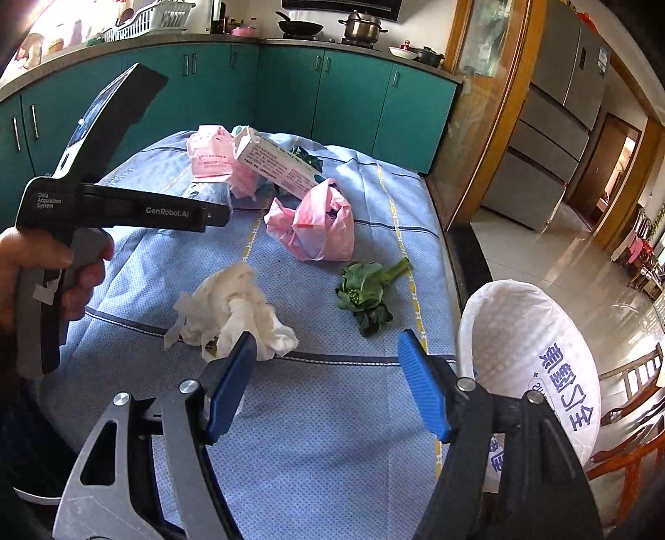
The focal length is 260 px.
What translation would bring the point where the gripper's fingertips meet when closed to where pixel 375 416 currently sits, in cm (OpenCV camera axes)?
(2.9, 6.1, 1.8)

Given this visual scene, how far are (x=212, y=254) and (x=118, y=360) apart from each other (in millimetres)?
129

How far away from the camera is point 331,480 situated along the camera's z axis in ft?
0.375

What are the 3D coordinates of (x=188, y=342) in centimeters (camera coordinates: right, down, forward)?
(-9.9, 5.2, 15.6)

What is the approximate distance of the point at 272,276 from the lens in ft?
0.709

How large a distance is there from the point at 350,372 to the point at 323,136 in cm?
171.3

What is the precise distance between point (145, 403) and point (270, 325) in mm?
91

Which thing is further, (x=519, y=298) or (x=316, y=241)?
(x=519, y=298)

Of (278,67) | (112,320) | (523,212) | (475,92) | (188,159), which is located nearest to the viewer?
(112,320)

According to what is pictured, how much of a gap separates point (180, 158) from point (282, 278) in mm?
324

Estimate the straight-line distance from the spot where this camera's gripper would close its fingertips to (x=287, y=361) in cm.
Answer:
5.5

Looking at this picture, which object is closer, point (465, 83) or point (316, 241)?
point (316, 241)

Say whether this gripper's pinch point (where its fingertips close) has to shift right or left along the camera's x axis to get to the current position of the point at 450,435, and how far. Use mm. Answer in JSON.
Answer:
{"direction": "right", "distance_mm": 35}

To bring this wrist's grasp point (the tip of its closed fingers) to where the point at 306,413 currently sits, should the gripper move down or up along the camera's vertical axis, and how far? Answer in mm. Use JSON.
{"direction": "down", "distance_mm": 55}

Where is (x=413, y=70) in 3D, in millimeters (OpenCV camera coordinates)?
(514, -1211, 1149)

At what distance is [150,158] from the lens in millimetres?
349

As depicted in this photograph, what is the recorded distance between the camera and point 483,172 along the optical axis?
1038 mm

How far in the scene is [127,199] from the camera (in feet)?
0.338

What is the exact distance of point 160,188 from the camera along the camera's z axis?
0.290 m

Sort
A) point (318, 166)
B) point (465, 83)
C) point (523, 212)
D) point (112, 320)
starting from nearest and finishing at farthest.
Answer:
point (112, 320), point (318, 166), point (465, 83), point (523, 212)

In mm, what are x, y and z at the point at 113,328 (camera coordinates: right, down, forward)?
(-176, 48, 149)

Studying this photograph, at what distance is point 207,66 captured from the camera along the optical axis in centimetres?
79.8

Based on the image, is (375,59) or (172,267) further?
(375,59)

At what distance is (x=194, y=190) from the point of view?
0.221m

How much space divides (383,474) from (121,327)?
0.219m

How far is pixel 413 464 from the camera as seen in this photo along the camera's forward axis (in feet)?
0.410

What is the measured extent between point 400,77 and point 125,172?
155.6 cm
